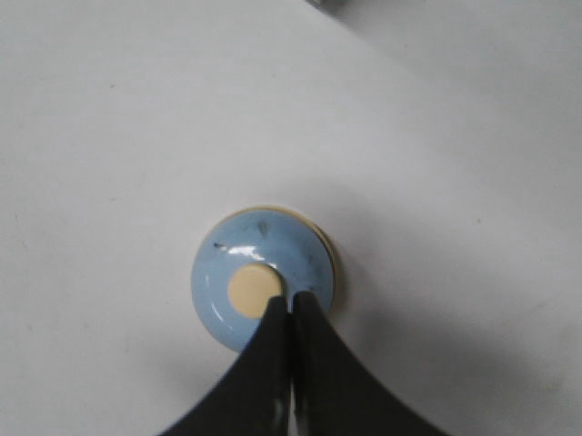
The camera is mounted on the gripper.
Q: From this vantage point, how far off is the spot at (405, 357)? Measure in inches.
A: 8.1 inches
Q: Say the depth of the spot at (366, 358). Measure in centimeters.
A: 20.7 centimeters
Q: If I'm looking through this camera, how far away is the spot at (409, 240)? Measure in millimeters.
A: 208 millimeters
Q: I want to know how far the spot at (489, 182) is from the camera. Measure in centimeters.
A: 20.8 centimeters
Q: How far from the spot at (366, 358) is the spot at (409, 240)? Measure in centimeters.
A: 5.8 centimeters
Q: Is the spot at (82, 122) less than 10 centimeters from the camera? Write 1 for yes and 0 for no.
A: 0
